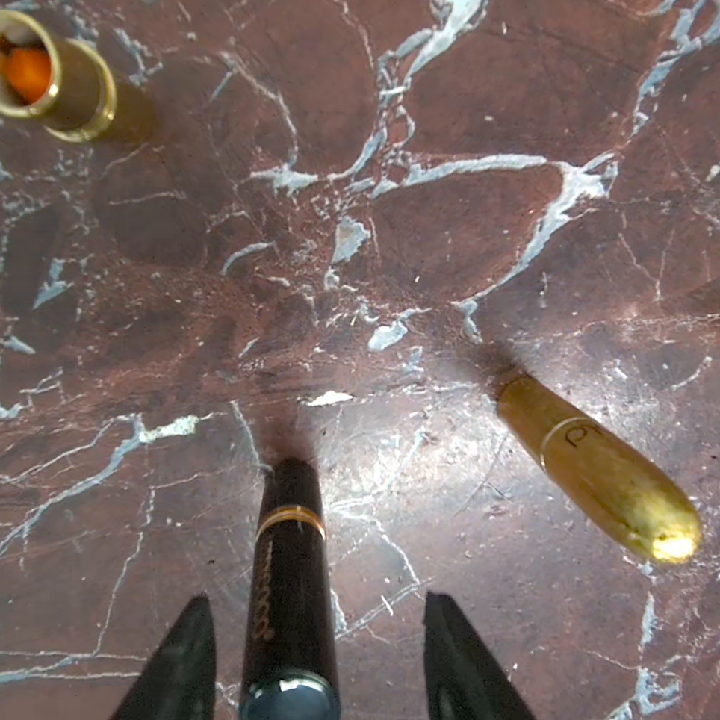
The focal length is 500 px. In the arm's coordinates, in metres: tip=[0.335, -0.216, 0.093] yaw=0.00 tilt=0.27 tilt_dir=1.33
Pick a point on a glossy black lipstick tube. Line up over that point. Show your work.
Glossy black lipstick tube: pixel (287, 674)
Where the gripper would land: (304, 440)
Offset right in the image: about -0.007 m
Offset up in the image: about -0.010 m
Image right, in the arm's axes = (cos(yaw), sin(yaw)) = (cos(0.00), sin(0.00)) = (1.000, 0.000)
Image up, in the arm's axes = (-sin(yaw), cos(yaw)) = (0.000, 1.000)
Move = offset right * image right + offset up * image up = -0.007 * (1.000, 0.000) + (-0.010) * (0.000, 1.000) = (-0.007, -0.010) m
Goal = tip + move = (0.335, -0.216) + (-0.007, -0.010) = (0.328, -0.226) m
Length of the move = sqrt((-0.007)^2 + (-0.010)^2) = 0.012 m
Already lined up (within 0.02 m)? 0.012 < 0.02, so yes
